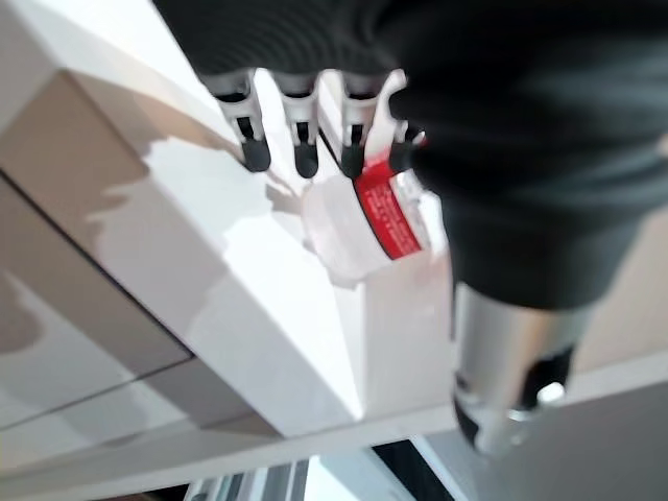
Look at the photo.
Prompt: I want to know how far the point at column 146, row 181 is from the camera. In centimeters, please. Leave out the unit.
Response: 11.1

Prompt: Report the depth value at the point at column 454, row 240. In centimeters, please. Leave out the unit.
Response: 6.5

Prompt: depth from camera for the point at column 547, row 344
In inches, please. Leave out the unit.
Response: 2.6

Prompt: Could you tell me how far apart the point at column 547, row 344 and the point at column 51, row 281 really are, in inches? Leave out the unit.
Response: 7.9

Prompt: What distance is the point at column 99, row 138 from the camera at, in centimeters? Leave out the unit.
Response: 10.4

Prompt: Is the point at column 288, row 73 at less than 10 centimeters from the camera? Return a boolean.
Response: True

